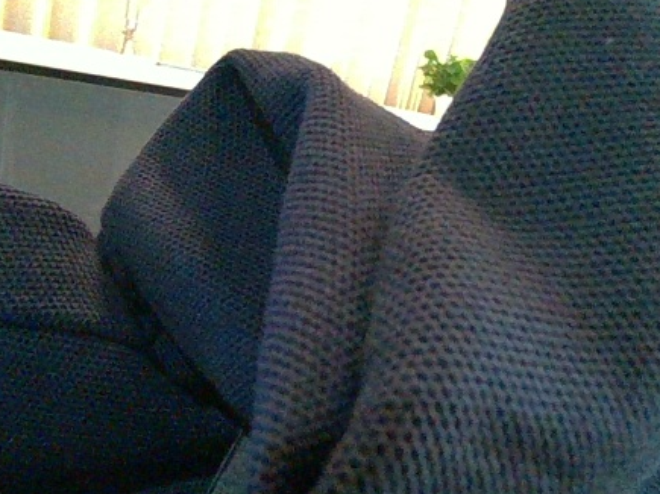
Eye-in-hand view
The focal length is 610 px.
camera-to-spot at (26, 420) distance: 8cm.
camera-to-spot at (509, 256) distance: 6cm.
camera-to-spot at (587, 350) distance: 6cm.
